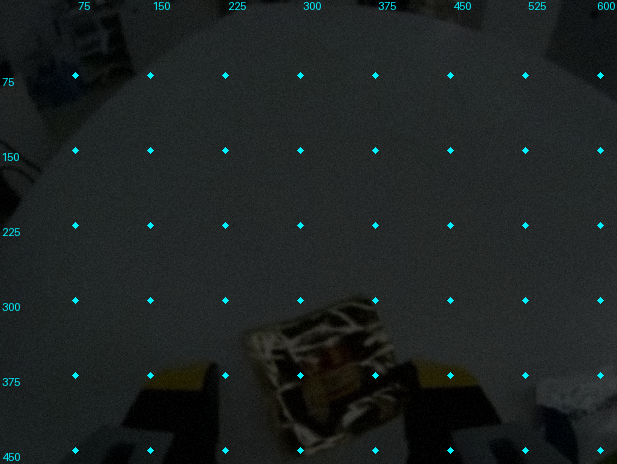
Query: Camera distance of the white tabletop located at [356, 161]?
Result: 0.200 m from the camera.
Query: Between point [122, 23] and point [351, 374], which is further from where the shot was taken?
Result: Probably point [122, 23].
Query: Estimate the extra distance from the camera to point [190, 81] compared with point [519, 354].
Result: Point [190, 81] sits 0.181 m further back.
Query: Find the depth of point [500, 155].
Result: That's 0.214 m.
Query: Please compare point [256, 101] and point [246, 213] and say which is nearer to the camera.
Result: The nearer one is point [246, 213].
